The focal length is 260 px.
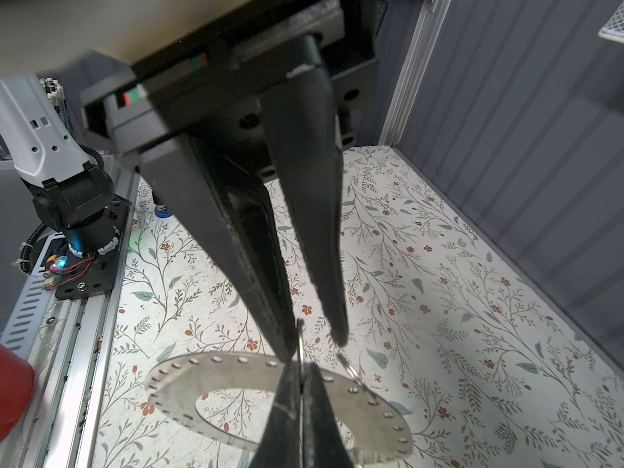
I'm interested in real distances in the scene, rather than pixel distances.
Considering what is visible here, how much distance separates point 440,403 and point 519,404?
0.368ft

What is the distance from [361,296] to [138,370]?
1.092ft

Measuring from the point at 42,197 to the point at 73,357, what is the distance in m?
0.200

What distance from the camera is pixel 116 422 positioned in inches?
11.47

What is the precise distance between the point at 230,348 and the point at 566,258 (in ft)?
1.981

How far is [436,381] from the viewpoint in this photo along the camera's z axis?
37.5 cm

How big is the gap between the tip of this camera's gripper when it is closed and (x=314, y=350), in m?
0.303

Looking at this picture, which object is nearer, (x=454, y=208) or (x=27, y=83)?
(x=27, y=83)

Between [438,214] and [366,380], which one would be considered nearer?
[366,380]

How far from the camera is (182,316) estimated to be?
38.2cm

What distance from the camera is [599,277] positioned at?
46.0cm

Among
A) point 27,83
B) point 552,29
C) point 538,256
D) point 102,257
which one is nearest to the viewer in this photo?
point 27,83

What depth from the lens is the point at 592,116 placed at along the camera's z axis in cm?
43.5

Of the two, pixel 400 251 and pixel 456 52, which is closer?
pixel 400 251

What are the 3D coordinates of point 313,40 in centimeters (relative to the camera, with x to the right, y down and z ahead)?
(0.0, -5.2, 7.4)

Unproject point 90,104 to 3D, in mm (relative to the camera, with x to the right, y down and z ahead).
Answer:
(-74, -40, 84)

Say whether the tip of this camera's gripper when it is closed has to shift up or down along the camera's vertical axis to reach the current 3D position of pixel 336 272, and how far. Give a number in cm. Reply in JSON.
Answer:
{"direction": "up", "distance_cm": 3.6}

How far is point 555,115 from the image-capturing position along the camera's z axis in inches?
18.82

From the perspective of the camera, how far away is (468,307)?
1.534 feet

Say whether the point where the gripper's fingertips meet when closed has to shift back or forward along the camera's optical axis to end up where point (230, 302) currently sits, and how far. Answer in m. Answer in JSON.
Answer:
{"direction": "forward", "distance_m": 0.313}

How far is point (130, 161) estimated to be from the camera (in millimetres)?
82

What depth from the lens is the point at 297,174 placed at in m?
0.077

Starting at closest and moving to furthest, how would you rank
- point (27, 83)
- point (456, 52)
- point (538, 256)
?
1. point (27, 83)
2. point (538, 256)
3. point (456, 52)

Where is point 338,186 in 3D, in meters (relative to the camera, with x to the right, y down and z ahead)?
(0.008, -0.015, 0.085)

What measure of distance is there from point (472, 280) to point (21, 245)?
79.1 centimetres

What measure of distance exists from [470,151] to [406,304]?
416mm

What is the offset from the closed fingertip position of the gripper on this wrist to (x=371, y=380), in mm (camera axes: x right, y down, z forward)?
(85, 137, 267)
